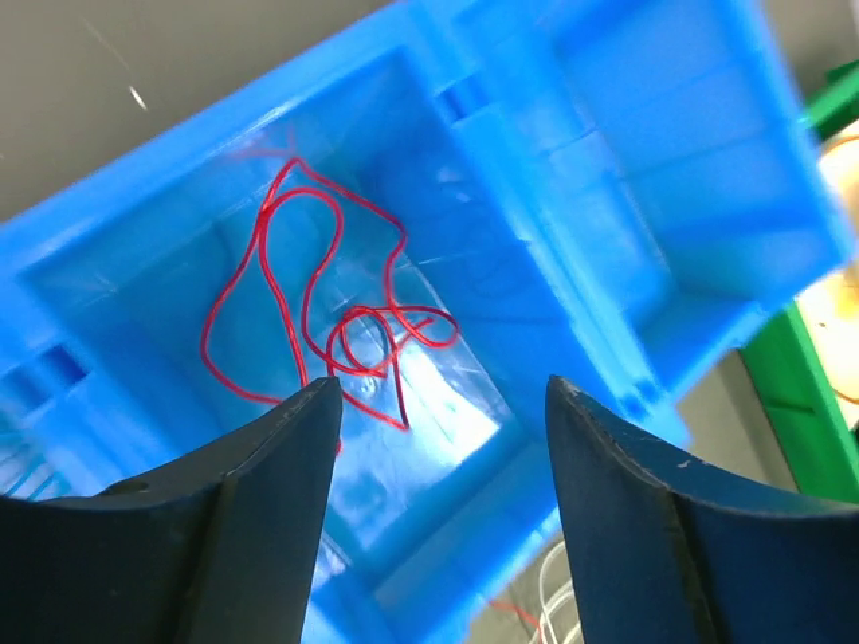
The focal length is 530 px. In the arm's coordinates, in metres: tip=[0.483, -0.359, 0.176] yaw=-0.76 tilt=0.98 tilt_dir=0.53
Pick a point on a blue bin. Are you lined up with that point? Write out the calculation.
Blue bin: pixel (595, 168)
Going straight down, the gripper lands at: (343, 373)
Offset right in the image ≈ 0.157 m
Offset up in the image ≈ 0.128 m
Image right, in the arm's axes = (cos(yaw), sin(yaw)) = (cos(-0.76), sin(-0.76)) = (0.725, -0.689)
Image up, in the arm's axes = (-sin(yaw), cos(yaw)) = (0.689, 0.725)
Move = offset right * image right + offset up * image up = 0.157 * (0.725, -0.689) + 0.128 * (0.689, 0.725) = (0.202, -0.015) m
Target = tip + move = (0.483, -0.359) + (0.202, -0.015) = (0.685, -0.374) m
Length of the move = sqrt(0.202^2 + (-0.015)^2) = 0.203 m
Lined up (within 0.02 m)? 0.203 >= 0.02, so no
